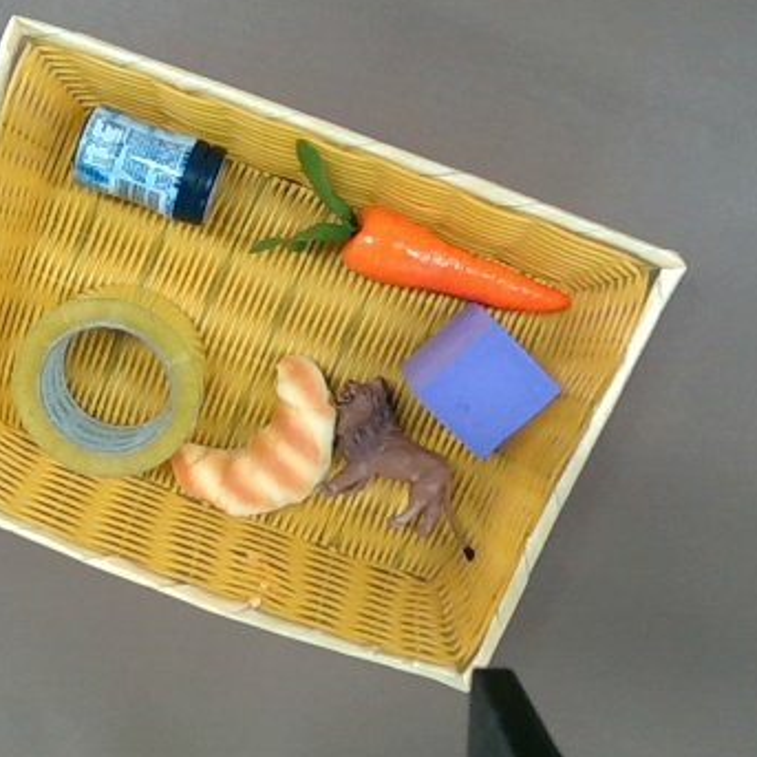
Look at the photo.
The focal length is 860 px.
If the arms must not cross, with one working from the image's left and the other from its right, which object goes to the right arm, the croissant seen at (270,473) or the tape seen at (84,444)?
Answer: the croissant
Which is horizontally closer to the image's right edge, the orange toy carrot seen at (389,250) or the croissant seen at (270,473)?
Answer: the orange toy carrot
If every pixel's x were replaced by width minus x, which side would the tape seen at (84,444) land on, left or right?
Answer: right
